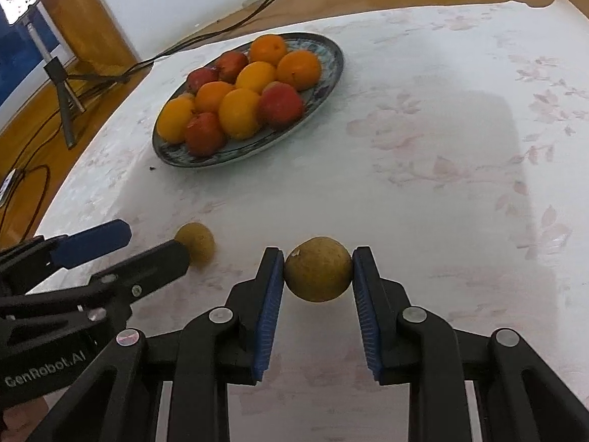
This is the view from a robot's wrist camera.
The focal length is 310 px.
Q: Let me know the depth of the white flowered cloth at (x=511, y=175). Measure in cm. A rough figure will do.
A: 15cm.
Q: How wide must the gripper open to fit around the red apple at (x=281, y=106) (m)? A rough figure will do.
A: 0.03m.
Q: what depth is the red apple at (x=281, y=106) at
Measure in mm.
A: 189mm.
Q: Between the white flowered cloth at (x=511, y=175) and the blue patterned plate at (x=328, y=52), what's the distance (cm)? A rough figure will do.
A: 18cm.
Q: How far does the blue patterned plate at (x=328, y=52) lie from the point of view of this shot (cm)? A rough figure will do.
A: 25cm.
